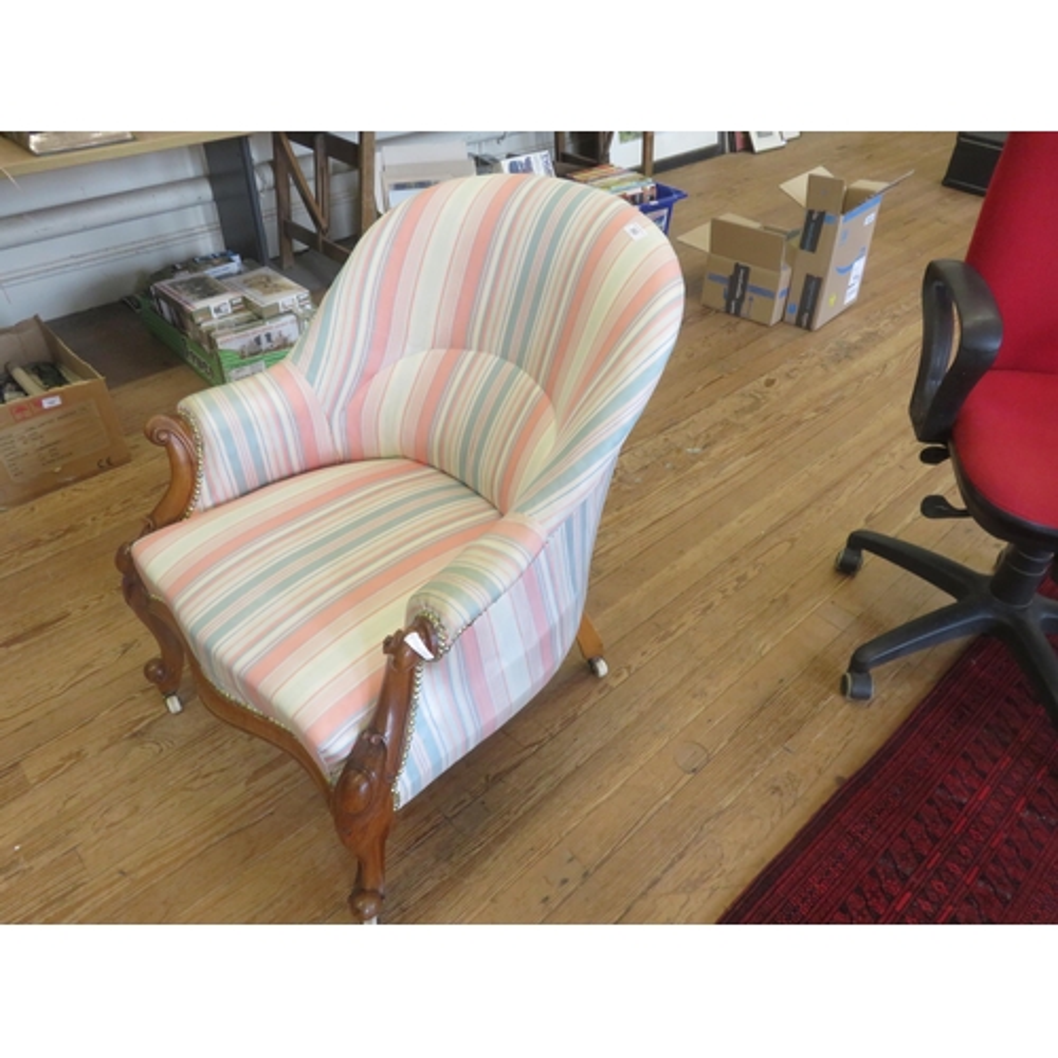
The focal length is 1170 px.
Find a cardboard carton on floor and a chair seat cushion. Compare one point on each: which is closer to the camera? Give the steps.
Cardboard carton on floor: pixel (830, 244), depth ≈ 298.8 cm
Chair seat cushion: pixel (312, 587), depth ≈ 167.6 cm
Comparison: 167.6 < 298.8
Closer to the camera: chair seat cushion
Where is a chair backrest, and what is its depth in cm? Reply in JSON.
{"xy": [498, 329], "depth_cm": 180.2}
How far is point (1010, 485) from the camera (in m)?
1.753
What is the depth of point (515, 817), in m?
1.889
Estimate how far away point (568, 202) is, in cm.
171.5
